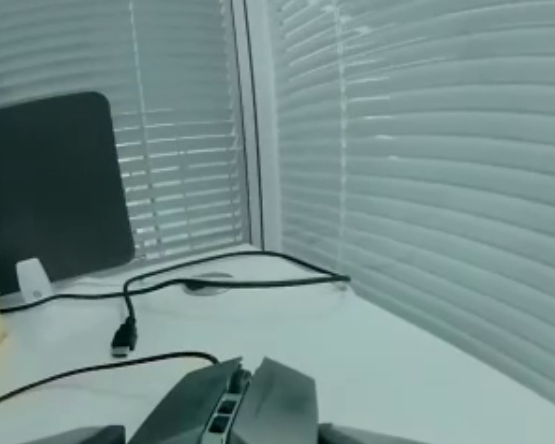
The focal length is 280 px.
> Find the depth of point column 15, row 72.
About 280 millimeters.
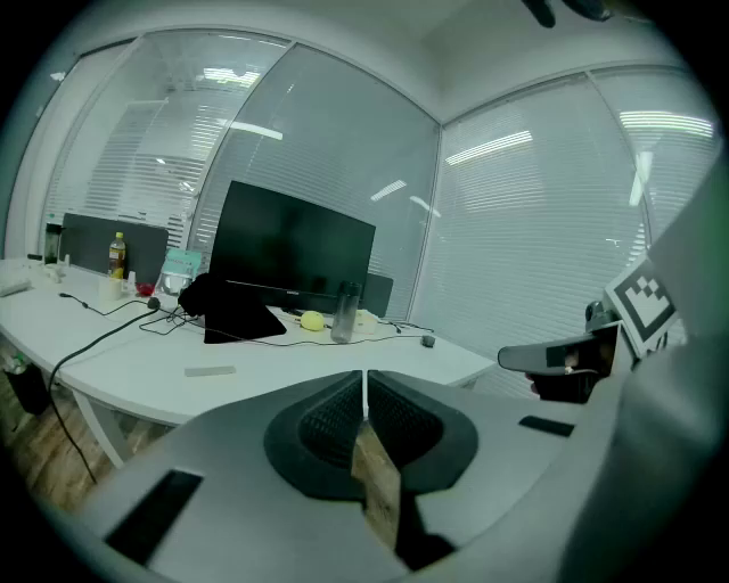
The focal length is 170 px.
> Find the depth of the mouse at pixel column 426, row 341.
About 674 millimeters.
